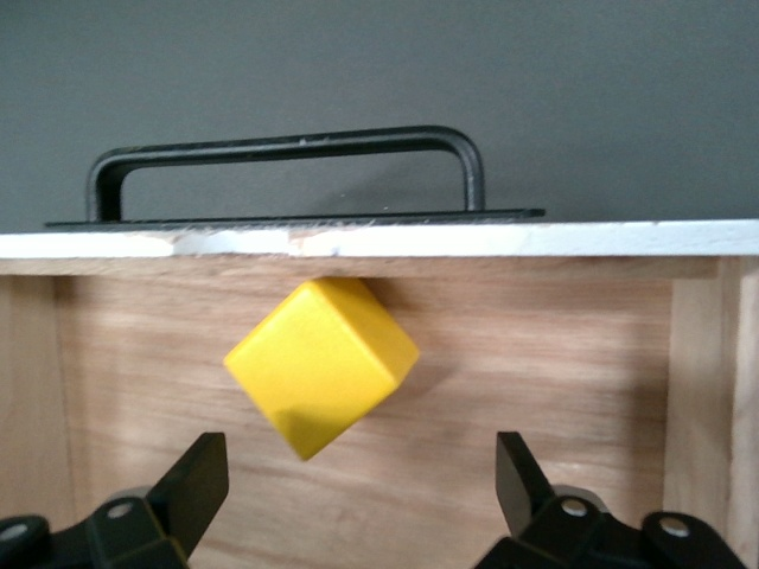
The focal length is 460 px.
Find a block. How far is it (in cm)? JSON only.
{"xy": [327, 355], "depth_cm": 15.6}
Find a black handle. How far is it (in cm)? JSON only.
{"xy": [109, 172], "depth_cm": 18.9}
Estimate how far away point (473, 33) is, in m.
0.28
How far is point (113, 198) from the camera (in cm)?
19.3
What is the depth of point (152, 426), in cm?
23.3
